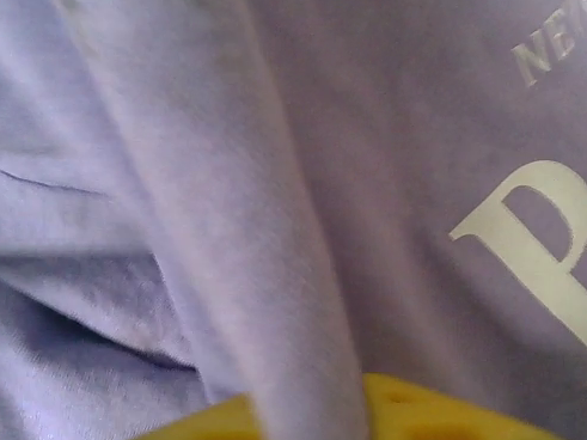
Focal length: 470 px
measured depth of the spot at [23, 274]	10.7 centimetres
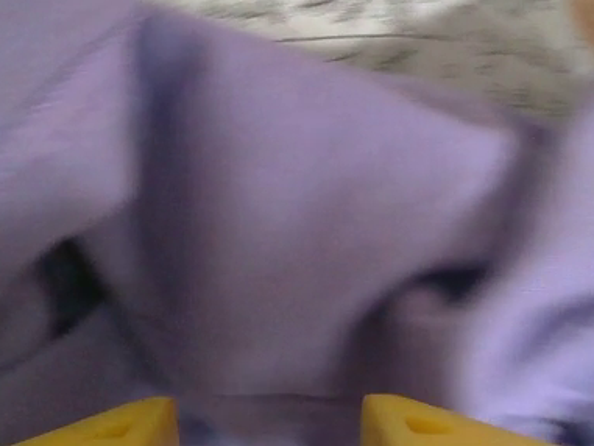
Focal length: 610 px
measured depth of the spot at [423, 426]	8.2 centimetres
